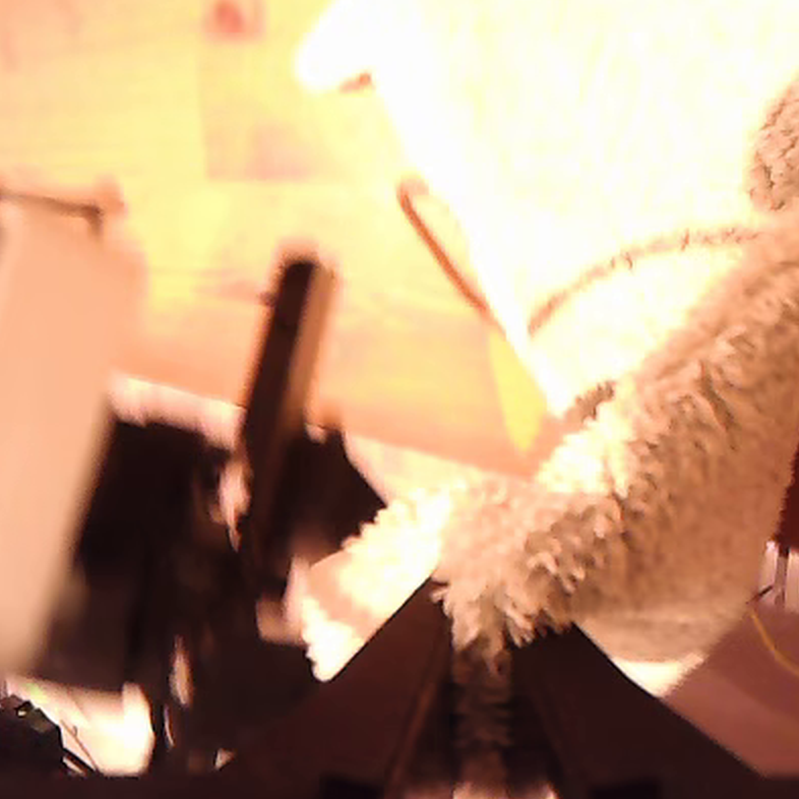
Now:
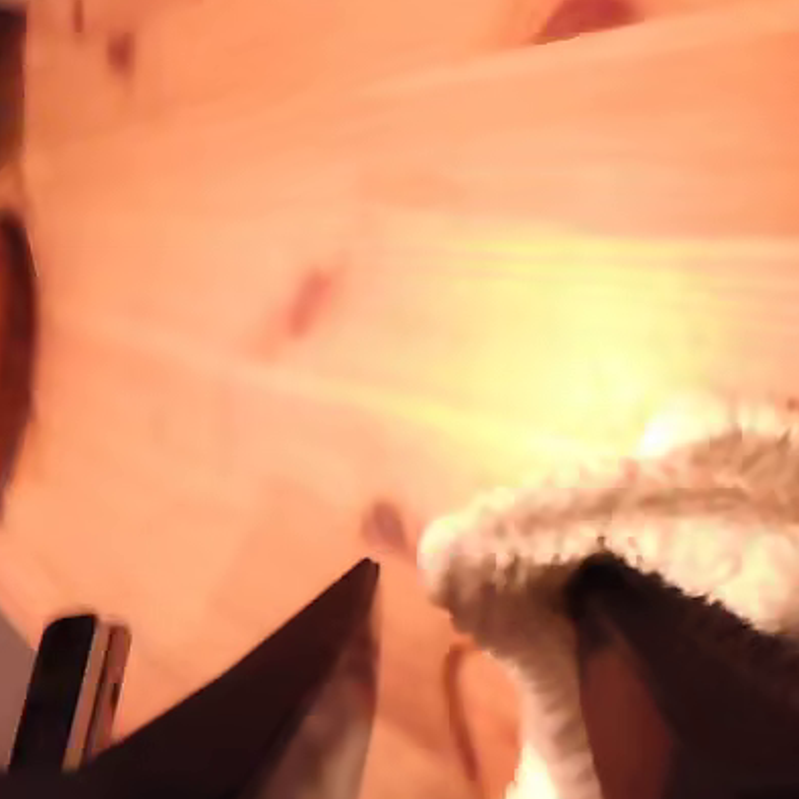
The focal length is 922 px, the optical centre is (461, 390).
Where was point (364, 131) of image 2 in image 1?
out of view
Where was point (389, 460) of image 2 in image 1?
out of view
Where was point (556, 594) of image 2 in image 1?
moved
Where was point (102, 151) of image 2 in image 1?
out of view
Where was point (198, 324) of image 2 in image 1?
out of view
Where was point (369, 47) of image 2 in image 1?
out of view
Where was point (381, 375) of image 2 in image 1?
out of view
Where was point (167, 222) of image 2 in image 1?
out of view
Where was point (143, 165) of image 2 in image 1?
out of view
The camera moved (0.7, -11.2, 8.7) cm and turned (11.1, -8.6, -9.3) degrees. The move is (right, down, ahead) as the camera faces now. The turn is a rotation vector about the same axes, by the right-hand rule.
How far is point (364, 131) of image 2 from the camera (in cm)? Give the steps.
Match in image 1: out of view, so can't triangulate
Depth by eye ≈ 28.7 cm
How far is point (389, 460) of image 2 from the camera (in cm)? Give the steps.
Match in image 1: out of view, so can't triangulate
Depth by eye ≈ 26.9 cm
